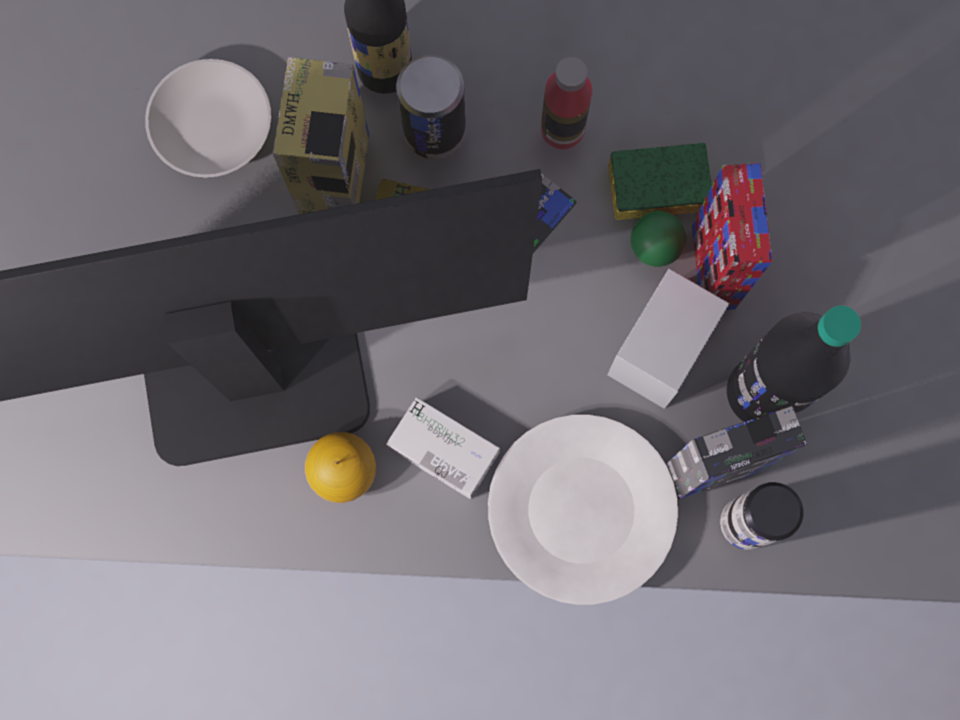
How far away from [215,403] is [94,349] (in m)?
0.209

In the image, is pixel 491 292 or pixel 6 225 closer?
pixel 491 292

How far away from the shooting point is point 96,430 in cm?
134.3

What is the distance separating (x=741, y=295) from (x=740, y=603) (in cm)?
98.3

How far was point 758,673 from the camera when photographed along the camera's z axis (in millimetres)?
2137

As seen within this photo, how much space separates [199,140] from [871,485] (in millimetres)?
781

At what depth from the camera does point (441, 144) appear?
1.357 meters

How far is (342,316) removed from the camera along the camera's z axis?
3.947 feet

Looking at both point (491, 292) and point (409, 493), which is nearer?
point (491, 292)

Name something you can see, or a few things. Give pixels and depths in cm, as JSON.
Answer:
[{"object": "bottle", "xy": [566, 104], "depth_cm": 129.5}, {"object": "box", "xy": [735, 452], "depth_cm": 115.2}]

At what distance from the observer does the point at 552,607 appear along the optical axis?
2160 millimetres

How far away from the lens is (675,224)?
52.44 inches

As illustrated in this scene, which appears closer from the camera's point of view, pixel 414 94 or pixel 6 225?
pixel 414 94

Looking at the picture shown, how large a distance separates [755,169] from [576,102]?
0.196 meters

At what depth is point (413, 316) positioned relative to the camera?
1255mm

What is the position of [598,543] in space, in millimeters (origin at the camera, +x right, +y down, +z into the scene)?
(118, 182, 1314)

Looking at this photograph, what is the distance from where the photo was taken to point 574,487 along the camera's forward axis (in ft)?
4.348

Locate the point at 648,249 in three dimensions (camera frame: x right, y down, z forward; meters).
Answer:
(0.169, -0.111, 1.331)
